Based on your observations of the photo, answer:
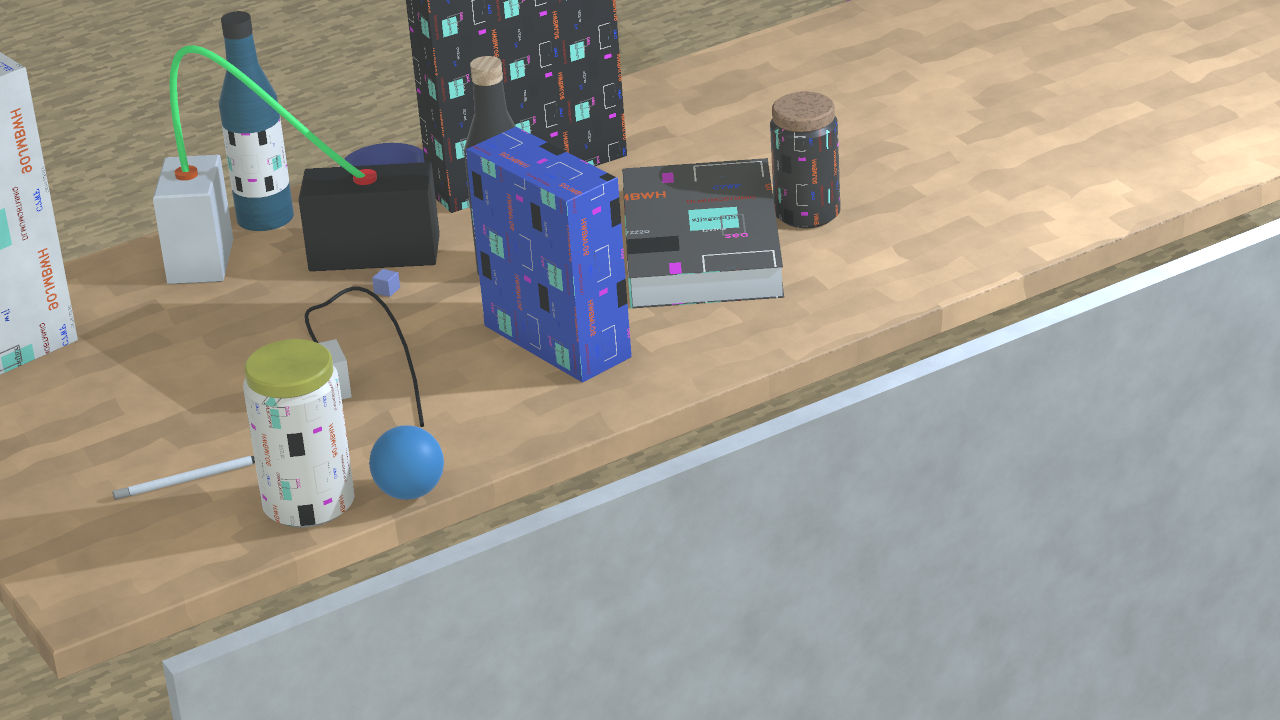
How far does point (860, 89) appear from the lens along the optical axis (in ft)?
11.076

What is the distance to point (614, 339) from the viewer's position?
2.915 meters

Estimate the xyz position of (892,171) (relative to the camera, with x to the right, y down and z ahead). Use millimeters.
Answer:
(264, -197, 3216)

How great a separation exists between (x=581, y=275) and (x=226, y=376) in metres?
0.372

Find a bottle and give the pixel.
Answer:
(252, 135)

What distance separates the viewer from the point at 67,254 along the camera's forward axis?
14.943 feet

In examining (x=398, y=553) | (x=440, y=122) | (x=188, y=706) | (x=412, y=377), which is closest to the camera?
(x=188, y=706)

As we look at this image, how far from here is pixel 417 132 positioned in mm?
4810

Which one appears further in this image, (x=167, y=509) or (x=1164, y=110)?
(x=1164, y=110)

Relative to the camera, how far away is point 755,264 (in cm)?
300.3

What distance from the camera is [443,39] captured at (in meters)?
3.099

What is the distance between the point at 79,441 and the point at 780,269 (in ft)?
2.273

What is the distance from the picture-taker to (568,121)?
3222mm

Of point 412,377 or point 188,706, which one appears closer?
point 188,706

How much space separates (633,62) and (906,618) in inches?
96.74

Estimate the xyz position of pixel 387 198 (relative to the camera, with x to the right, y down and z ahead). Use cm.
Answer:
(-25.2, -16.1, 306.9)

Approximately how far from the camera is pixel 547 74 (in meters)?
3.182

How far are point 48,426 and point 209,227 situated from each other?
29.0cm
